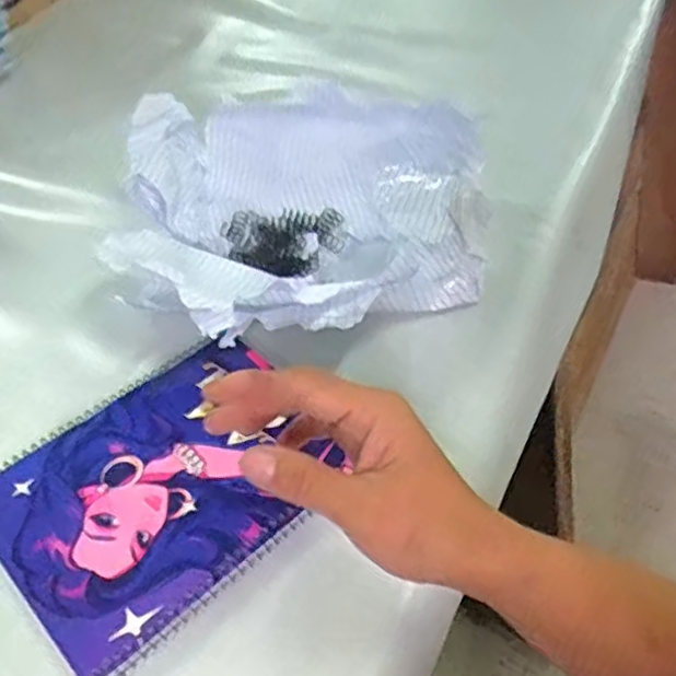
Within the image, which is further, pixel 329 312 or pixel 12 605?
pixel 329 312

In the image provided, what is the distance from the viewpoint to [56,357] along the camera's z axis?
20.21 inches

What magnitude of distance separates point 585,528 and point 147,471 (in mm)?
1110

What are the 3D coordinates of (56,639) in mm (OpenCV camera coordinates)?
(-143, 153, 356)

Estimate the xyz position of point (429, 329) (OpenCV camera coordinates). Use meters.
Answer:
(0.068, -0.006, 0.519)

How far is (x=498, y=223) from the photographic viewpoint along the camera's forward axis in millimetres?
566

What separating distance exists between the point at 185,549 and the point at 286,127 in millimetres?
380

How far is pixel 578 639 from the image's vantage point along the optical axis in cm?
29.7

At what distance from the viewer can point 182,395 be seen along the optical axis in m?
0.466

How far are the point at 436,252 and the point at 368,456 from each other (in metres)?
0.242

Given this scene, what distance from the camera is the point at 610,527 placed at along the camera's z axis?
1.332 m

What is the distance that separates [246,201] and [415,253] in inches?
7.41

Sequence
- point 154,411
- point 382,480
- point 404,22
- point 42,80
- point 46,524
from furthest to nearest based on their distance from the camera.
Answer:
point 404,22 > point 42,80 > point 154,411 > point 46,524 > point 382,480

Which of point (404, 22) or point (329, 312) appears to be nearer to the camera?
point (329, 312)

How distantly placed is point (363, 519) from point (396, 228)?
27.2 centimetres

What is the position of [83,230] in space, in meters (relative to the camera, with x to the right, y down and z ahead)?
(-0.213, -0.090, 0.587)

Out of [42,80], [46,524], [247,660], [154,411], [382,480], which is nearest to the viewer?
[382,480]

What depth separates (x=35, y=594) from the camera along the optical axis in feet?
1.220

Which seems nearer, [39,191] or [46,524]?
[46,524]

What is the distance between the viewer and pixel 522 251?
0.578m

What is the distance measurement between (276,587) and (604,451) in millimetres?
1119

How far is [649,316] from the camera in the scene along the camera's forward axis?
1.667 metres

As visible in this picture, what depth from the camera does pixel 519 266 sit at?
573 mm
